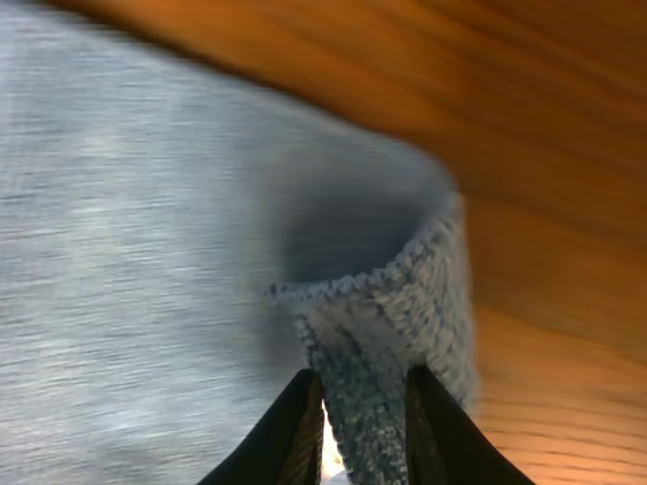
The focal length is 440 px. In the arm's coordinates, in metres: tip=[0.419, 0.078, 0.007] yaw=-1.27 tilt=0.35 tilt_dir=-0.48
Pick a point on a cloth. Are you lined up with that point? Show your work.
Cloth: at (148, 189)
Going straight down, the gripper lands at: (348, 381)
Offset right in the image ≈ -0.042 m
Offset up in the image ≈ 0.046 m
Image right, in the arm's axes = (cos(yaw), sin(yaw)) = (cos(-1.27), sin(-1.27)) = (0.296, -0.955)
Image up, in the arm's axes = (-sin(yaw), cos(yaw)) = (0.955, 0.296)
Move = offset right × image right + offset up × image up = -0.042 × (0.296, -0.955) + 0.046 × (0.955, 0.296) = (0.031, 0.054) m
Target = tip + move = (0.419, 0.078) + (0.031, 0.054) = (0.450, 0.132) m
Length of the move = √(0.031² + 0.054²) = 0.062 m
Lined up (within 0.02 m)? 0.062 ≥ 0.02, so no
